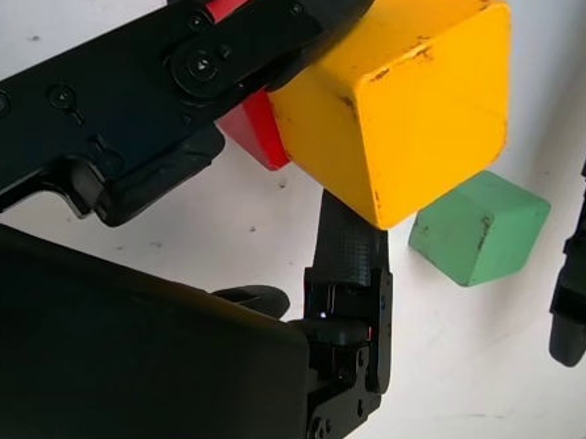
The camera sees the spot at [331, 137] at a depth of 14 cm.
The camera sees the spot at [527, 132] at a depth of 32 cm.
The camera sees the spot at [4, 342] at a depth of 5 cm.
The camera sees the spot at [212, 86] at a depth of 9 cm.
